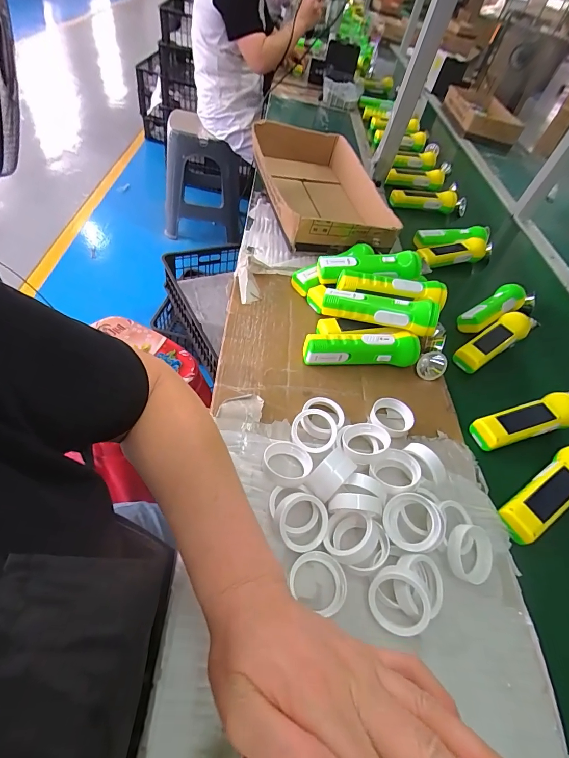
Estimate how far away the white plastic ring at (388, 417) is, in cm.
47.0
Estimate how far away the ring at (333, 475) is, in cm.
37.0
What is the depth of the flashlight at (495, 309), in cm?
60.8
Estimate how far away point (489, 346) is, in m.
0.549
